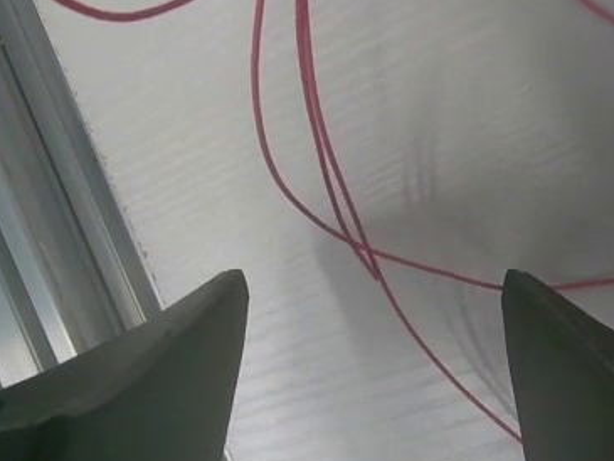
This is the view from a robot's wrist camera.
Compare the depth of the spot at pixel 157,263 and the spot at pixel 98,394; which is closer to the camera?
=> The spot at pixel 98,394
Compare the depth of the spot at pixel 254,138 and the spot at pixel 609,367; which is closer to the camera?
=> The spot at pixel 609,367
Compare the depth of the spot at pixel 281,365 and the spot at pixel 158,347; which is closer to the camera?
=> The spot at pixel 158,347
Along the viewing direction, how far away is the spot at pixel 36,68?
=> About 203 millimetres
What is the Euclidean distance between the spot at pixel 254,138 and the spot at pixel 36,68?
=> About 78 millimetres
